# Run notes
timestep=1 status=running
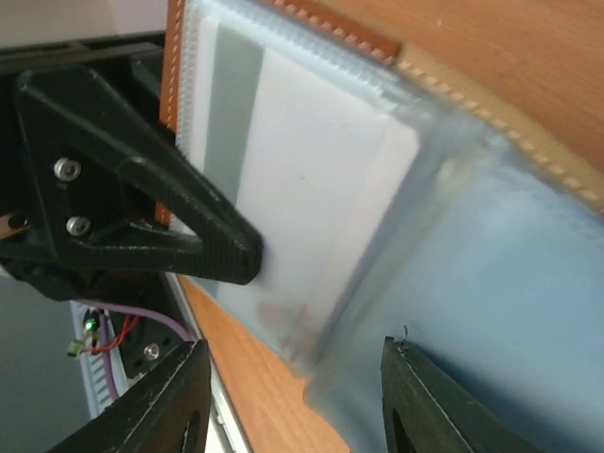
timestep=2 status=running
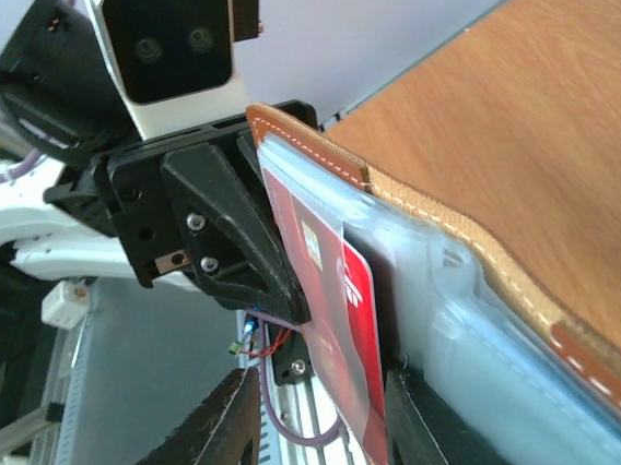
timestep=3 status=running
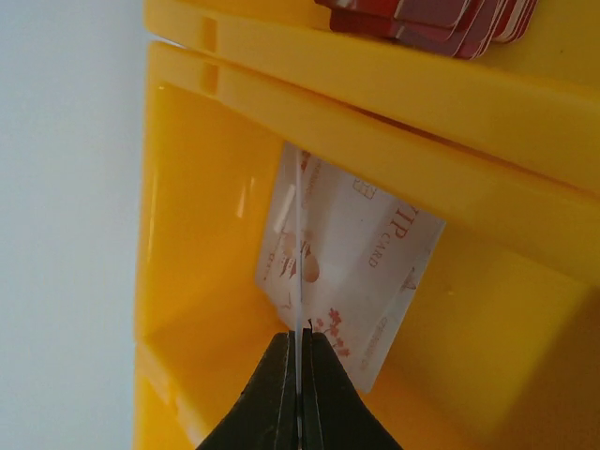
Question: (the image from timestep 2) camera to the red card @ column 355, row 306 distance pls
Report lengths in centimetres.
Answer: Its depth is about 9.1 centimeters.

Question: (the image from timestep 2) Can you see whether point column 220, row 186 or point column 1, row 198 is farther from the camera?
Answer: Point column 1, row 198 lies farther out.

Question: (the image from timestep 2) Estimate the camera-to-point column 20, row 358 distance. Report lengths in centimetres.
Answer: 291.4 centimeters or so.

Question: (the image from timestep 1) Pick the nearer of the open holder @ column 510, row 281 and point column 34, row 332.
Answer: I'd say the open holder @ column 510, row 281.

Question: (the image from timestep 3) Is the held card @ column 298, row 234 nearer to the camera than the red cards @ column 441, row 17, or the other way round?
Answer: The nearer one is the red cards.

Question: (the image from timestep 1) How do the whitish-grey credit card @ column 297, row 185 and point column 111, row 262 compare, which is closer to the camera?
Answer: That would be the whitish-grey credit card @ column 297, row 185.

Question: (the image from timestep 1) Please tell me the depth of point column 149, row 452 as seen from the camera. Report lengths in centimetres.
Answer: I'd say 6.1 centimeters.

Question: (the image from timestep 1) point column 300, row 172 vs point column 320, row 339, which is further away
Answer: It would be point column 320, row 339.

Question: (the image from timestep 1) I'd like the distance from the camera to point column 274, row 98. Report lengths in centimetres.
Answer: Roughly 8.2 centimeters.

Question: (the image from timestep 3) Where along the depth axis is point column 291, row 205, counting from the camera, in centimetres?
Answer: Roughly 14.9 centimeters from the viewpoint.

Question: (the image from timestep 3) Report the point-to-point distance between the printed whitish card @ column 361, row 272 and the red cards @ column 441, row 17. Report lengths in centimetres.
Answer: Approximately 8.1 centimeters.

